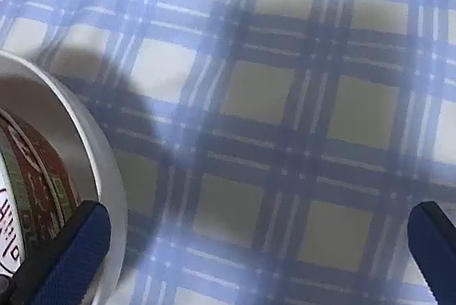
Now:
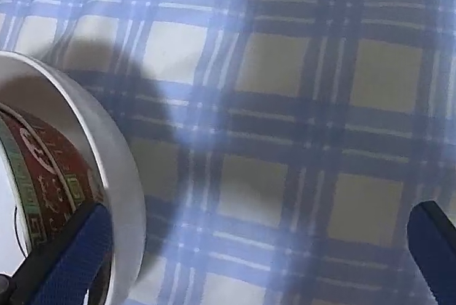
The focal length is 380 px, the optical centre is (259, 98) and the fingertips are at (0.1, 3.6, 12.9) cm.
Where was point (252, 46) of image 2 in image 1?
[239, 72]
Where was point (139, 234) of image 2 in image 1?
[122, 243]
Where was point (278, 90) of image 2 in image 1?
[260, 117]
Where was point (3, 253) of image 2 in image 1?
out of view
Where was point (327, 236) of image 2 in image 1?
[298, 259]
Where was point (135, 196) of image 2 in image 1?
[120, 205]
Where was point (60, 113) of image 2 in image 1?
[48, 115]
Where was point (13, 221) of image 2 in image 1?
out of view
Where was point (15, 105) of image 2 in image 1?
[0, 102]
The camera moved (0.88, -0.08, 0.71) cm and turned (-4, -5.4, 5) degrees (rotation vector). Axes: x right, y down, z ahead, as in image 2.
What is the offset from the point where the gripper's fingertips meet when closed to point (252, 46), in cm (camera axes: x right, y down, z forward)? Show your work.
In image 1: (239, 72)
Lens distortion: small
Corrected for the turn = (239, 72) rotated by (4, 5.4, -5) degrees = (271, 46)
Shift in x = 271 − 252 = 19 px
Pixels from centre = 271 − 259 = 12 px
Depth = (focal length × move right − pixels from centre × move ahead) ÷ shift = (380 × 0.88 − 12 × 0.71) ÷ 19 = (334.4 − 8.52) ÷ 19 = 325.88 ÷ 19 = 17.2 cm
Right of the camera = (x − centre x) × depth ÷ focal length = (252 − 259) × 17.2 ÷ 380 = -0.3 cm
Down from the camera = (y − centre y) × depth ÷ focal length = (46 − 98) × 17.2 ÷ 380 = -2.4 cm
From the fingertips = (right, down, depth) − fingertips = (-0.3, -2.4, 17.2) − (0.1, 3.6, 12.9) = (-0.4, -6.0, 4.3) cm
Between the fingers? no
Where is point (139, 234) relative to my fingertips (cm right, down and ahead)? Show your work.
In image 1: (122, 243)
Lens distortion: too large to triangulate
Depth ≈ 13.6 cm
Right of the camera ≈ -4.7 cm
Down from the camera ≈ 5.3 cm
From the fingertips = (right, down, depth) − fingertips = (-4.7, 5.3, 13.6) − (0.1, 3.6, 12.9) = (-4.8, 1.7, 0.7) cm
Between the fingers? maybe
